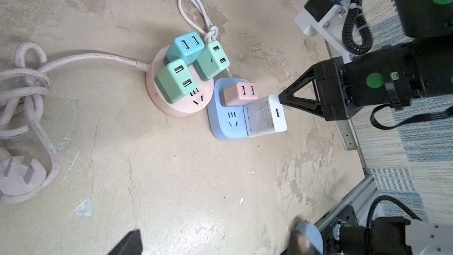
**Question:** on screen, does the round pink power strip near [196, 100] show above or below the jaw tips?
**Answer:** In the frame, the round pink power strip near [196, 100] is above the jaw tips.

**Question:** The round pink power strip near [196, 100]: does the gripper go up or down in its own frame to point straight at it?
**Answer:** It's down in the gripper's frame.

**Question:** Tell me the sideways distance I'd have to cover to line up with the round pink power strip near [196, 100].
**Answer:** Probably 0.026 m to the left.

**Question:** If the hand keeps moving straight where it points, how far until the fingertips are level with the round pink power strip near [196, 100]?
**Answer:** I'd say 0.207 m.

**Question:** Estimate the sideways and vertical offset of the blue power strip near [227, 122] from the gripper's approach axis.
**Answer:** Move the gripper 0.023 m to the right and 0.077 m down.

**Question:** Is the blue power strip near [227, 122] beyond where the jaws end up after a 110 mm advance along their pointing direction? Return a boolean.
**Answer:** True

